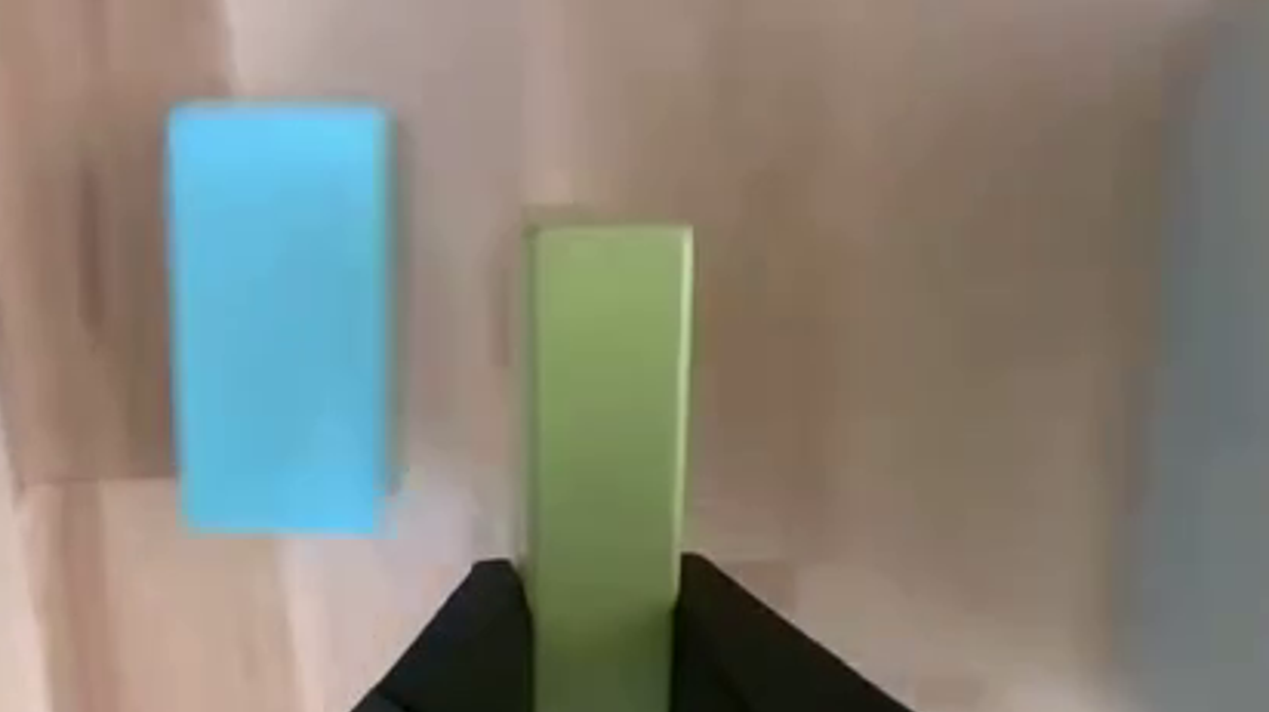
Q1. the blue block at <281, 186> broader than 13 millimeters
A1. yes

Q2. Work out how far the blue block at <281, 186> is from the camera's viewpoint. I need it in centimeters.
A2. roughly 13.7 centimeters

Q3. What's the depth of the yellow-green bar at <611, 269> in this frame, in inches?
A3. roughly 3.3 inches

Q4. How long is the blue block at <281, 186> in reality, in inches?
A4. roughly 2.4 inches

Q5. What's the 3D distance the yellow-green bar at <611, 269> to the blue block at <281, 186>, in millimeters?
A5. roughly 68 millimeters

